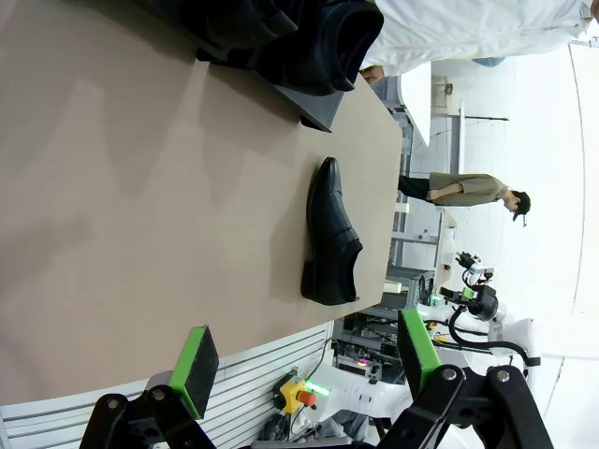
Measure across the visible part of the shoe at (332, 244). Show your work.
Physical size ≈ 26.6 cm
Edges: (329, 304), (338, 163)
Size in the image = √((338 − 329)² + (304 − 163)²) = 141 px
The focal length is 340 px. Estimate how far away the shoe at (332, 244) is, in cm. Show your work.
Distance = focal length × physical size / size in the image = 340 × 26.6 / 141 = 64.1 cm
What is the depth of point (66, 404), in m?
0.368
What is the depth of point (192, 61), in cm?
34.9
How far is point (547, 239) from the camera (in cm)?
335.7
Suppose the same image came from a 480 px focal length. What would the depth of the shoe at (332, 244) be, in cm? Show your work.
Distance = focal length × physical size / size in the image = 480 × 26.6 / 141 = 90.6 cm
